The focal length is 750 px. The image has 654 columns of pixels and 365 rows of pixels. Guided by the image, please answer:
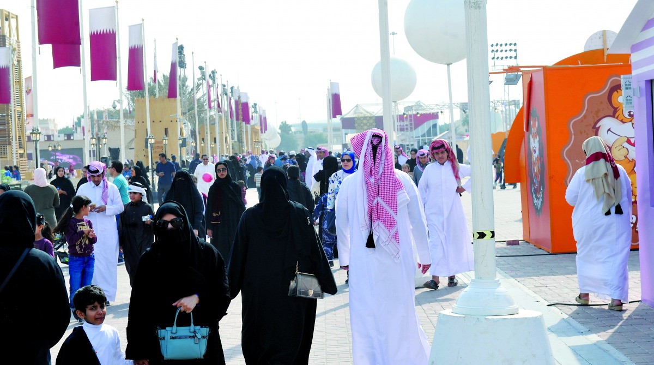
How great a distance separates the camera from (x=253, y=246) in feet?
17.3

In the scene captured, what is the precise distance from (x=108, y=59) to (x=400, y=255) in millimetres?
20255

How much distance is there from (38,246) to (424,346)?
351 cm

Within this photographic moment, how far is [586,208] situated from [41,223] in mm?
5326

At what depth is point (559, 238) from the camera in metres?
11.7

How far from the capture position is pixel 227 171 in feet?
34.7

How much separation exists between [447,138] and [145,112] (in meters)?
35.5

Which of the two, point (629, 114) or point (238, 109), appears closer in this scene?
point (629, 114)

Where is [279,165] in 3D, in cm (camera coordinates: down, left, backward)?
(-57, 156, -2459)

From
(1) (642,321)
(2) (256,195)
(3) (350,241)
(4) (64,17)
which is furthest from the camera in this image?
(2) (256,195)

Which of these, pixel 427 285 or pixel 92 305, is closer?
pixel 92 305

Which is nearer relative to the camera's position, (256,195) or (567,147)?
(567,147)

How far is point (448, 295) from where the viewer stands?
909 cm

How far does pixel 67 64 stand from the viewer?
21.5m

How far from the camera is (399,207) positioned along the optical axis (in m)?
5.74

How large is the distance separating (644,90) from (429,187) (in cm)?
292

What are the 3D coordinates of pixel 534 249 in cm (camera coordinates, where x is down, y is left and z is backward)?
(112, -349, -1262)

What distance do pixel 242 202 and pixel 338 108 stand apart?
29.0 m

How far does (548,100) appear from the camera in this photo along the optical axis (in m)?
11.6

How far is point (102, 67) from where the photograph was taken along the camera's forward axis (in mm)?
23812

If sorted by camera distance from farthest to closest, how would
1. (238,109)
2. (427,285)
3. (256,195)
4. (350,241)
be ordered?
(238,109)
(256,195)
(427,285)
(350,241)

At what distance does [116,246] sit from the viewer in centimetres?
930

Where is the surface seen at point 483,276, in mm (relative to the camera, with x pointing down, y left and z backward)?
(636, -1058, -5082)
